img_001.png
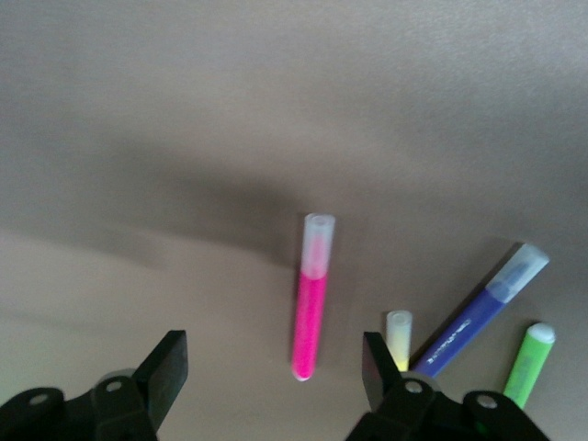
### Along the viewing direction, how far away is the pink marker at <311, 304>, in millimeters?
212

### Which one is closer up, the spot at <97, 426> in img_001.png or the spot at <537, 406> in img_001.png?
spot at <97, 426> in img_001.png

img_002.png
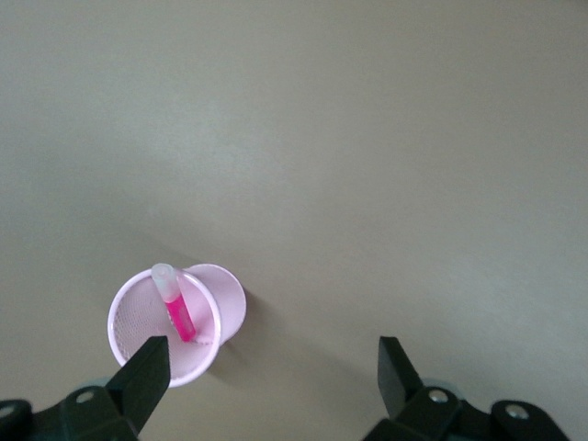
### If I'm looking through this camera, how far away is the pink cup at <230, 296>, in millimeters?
321

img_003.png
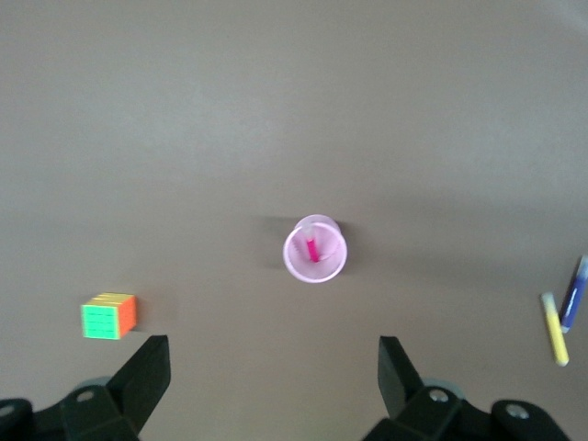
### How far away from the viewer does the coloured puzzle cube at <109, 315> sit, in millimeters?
599

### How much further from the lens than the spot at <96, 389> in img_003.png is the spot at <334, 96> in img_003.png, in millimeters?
459

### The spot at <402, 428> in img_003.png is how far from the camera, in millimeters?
84

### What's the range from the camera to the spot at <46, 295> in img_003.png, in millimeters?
665

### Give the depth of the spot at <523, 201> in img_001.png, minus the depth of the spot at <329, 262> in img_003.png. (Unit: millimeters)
-389

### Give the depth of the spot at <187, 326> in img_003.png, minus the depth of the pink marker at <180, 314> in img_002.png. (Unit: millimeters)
357

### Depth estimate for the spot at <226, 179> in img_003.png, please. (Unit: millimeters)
604

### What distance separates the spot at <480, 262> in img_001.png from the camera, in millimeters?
203

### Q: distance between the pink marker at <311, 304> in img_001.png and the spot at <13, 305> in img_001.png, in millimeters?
190

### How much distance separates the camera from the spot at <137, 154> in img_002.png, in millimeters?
374

